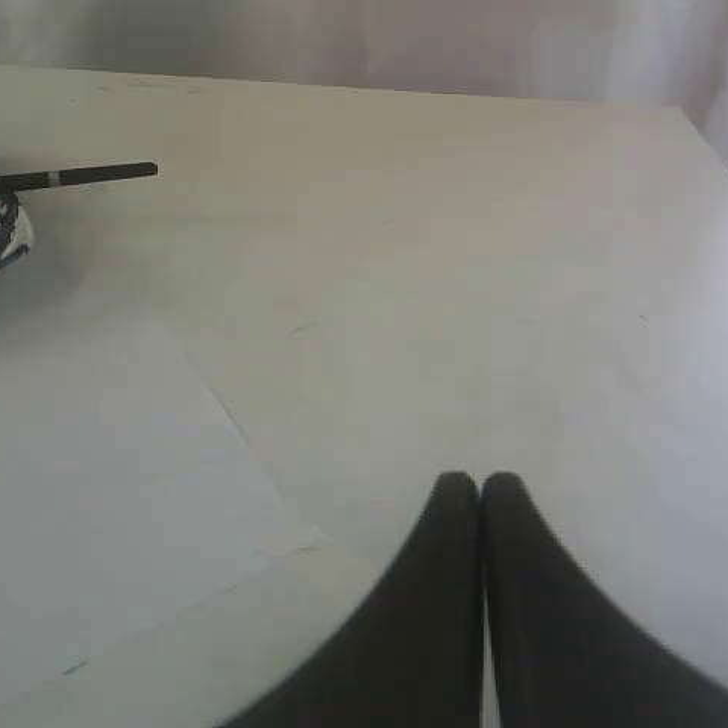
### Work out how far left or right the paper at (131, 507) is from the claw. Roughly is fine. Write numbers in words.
thirteen centimetres left

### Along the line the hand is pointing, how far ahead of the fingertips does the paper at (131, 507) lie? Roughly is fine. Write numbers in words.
fifteen centimetres

